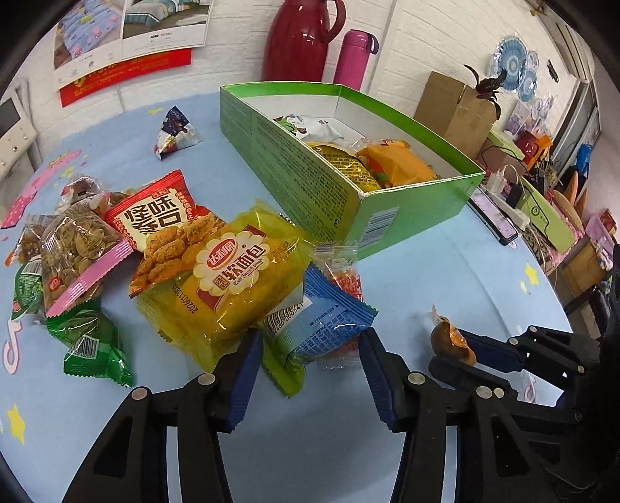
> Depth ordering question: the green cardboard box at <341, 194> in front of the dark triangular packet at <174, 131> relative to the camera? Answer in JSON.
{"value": true}
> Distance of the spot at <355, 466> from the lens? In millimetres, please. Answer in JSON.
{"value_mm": 99}
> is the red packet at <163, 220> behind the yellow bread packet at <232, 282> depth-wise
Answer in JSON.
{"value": true}
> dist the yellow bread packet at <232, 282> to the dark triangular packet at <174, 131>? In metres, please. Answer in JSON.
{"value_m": 0.235}
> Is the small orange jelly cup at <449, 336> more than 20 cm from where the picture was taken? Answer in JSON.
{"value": false}
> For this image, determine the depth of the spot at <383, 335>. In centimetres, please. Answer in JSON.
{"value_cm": 14.9}
